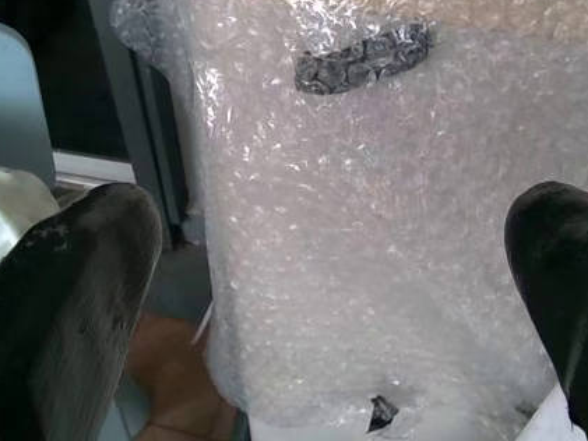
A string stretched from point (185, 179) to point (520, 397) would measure 32.8 in.
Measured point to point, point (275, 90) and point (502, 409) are 7.7 in apart.
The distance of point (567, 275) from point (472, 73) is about 5.4 in.
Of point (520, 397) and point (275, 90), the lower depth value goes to point (275, 90).
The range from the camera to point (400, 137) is 8.8 in.
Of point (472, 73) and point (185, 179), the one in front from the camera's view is point (472, 73).
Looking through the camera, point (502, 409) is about 11.4 in away.
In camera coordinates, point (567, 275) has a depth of 3.2 in.
